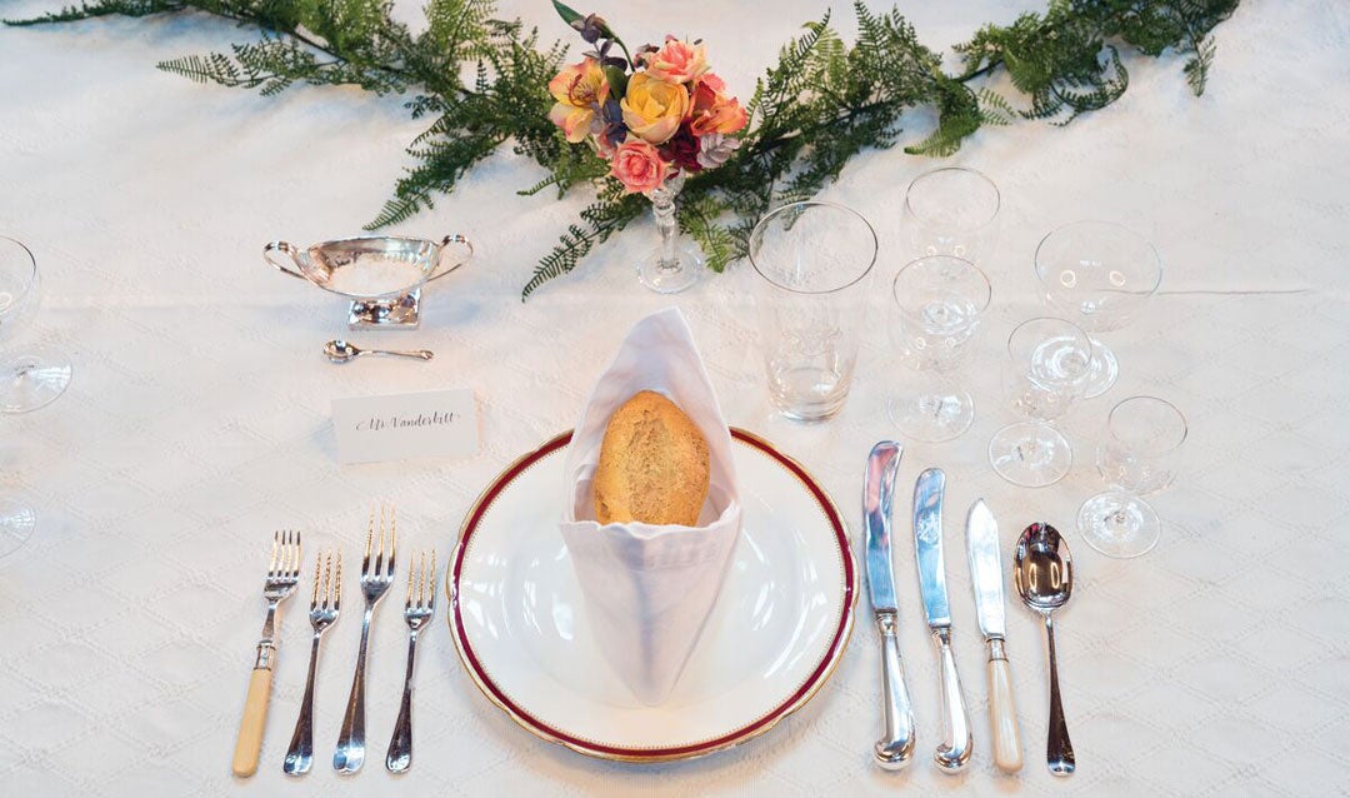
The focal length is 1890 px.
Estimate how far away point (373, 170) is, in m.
1.547
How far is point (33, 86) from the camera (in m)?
1.609
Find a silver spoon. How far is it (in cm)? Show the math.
Location: (1048, 597)
Endpoints: (1040, 524), (1061, 776)
Size in pixels = √((1061 - 1040)² + (776 - 524)²) = 253 px
Physical size ≈ 17.1 cm
Depth = focal length · physical size / size in pixels = 1890 · 17.1 / 253 = 127.7 cm
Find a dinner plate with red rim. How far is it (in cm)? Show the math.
Location: (729, 656)
Endpoints: (450, 623), (850, 607)
Size in pixels = √((850 - 450)² + (623 - 607)²) = 400 px
Physical size ≈ 26.4 cm
Depth = focal length · physical size / size in pixels = 1890 · 26.4 / 400 = 124.7 cm
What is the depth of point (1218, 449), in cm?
135.8
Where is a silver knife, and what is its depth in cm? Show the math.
Location: (888, 608)
Endpoints: (876, 445), (895, 767)
Size in pixels = √((895 - 876)² + (767 - 445)²) = 323 px
Physical size ≈ 21.6 cm
Depth = focal length · physical size / size in pixels = 1890 · 21.6 / 323 = 126.4 cm
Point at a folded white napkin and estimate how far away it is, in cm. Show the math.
Location: (648, 557)
Endpoints: (645, 702), (661, 310)
Size in pixels = √((661 - 645)² + (702 - 310)²) = 392 px
Physical size ≈ 24.1 cm
Depth = focal length · physical size / size in pixels = 1890 · 24.1 / 392 = 116.2 cm
